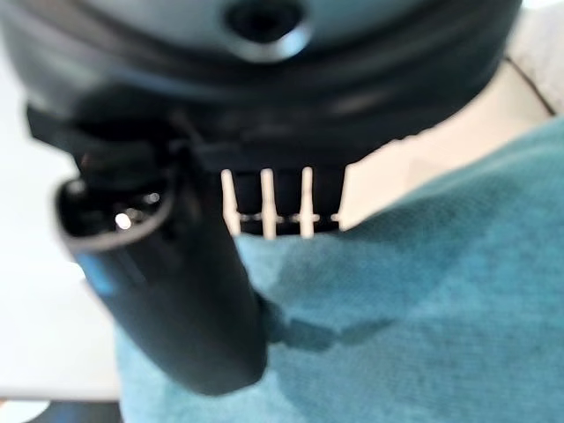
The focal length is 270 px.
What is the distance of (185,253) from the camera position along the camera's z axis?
0.223ft

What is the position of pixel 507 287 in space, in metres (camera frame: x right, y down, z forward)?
(0.070, 0.021, 0.082)

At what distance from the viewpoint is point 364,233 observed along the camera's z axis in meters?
0.106

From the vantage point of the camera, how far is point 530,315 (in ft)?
0.257

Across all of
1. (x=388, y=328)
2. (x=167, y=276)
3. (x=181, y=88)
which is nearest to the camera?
(x=181, y=88)

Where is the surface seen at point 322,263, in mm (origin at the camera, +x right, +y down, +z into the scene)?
(17, 17, 106)

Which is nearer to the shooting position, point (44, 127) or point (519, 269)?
point (44, 127)

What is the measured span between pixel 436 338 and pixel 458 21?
0.086m

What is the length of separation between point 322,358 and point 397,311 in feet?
0.108

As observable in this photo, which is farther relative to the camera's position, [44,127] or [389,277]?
[389,277]

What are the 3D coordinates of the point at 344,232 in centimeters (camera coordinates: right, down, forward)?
(2.6, 0.5, 11.1)

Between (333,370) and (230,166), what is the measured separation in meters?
0.082

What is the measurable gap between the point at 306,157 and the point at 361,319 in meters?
0.066

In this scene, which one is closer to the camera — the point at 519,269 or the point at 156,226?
the point at 156,226

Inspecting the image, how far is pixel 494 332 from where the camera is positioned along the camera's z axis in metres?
0.080

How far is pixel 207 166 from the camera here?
0.064 metres

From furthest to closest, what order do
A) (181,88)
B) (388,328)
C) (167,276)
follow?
1. (388,328)
2. (167,276)
3. (181,88)

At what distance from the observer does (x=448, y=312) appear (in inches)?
3.42

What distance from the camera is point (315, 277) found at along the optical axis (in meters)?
0.104

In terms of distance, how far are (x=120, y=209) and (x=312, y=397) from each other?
9.2cm

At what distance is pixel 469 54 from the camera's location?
0.160 ft

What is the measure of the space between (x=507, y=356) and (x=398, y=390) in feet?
0.110

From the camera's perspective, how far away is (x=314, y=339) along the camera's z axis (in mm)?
102
